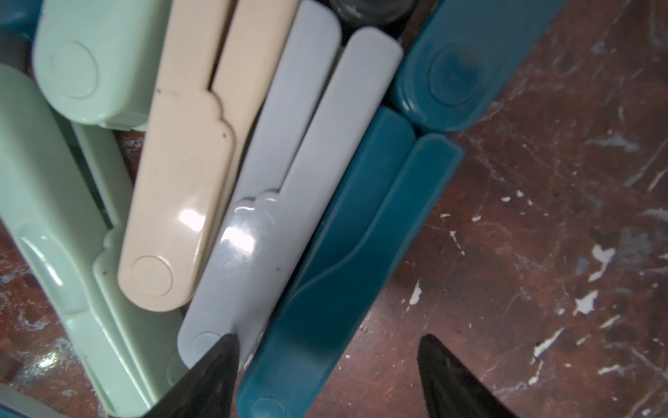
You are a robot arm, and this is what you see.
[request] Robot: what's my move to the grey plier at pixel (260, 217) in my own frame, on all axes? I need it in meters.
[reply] 0.025 m to the left, 0.047 m up and 0.014 m forward
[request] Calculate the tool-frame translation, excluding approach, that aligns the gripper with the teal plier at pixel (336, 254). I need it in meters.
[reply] 0.003 m to the right and 0.035 m up
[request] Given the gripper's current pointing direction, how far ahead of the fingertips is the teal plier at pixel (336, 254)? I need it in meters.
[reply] ~0.009 m
